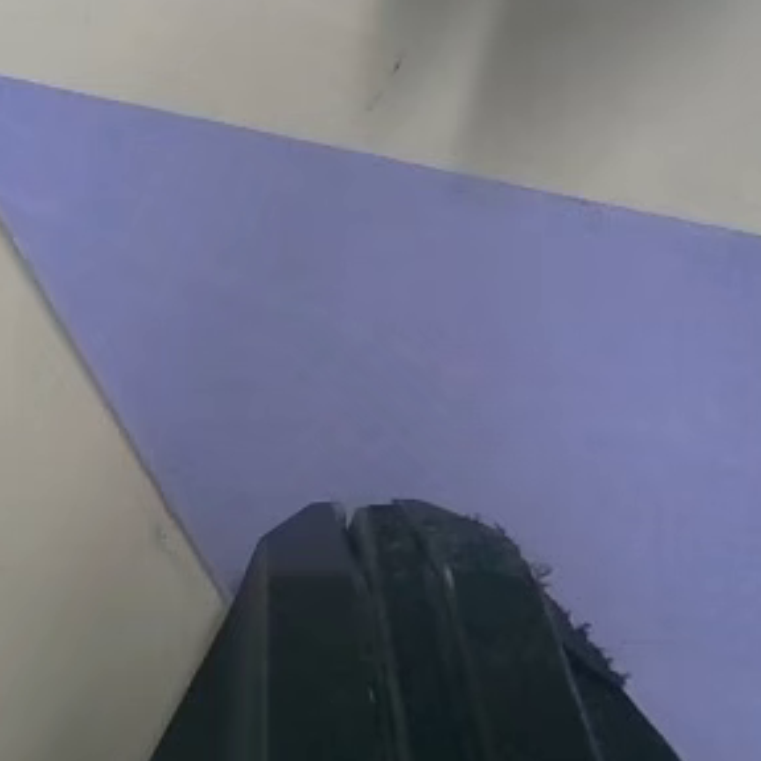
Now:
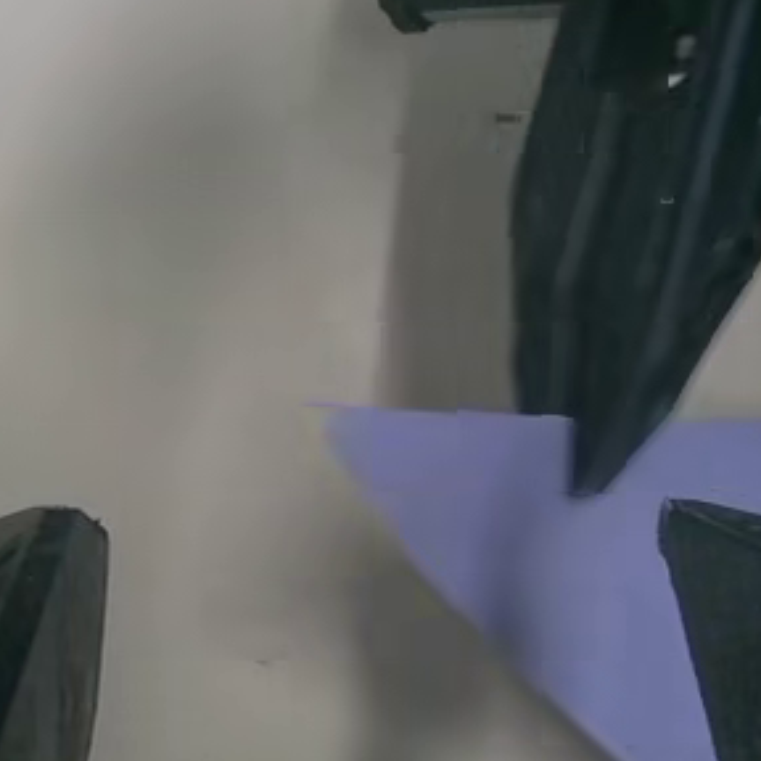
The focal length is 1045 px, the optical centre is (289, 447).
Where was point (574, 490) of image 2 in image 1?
moved
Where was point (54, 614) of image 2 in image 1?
on the gripper
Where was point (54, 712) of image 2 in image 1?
on the gripper
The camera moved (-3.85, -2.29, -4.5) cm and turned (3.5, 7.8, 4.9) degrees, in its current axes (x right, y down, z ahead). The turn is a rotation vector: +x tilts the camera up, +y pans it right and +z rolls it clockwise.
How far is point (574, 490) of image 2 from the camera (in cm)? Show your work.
Same point in image 1: it moved, so can't triangulate
Estimated depth: about 13.1 cm
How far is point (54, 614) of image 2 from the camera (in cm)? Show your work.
Same point in image 1: it moves with the camera, so can't triangulate
Estimated depth: about 7.8 cm
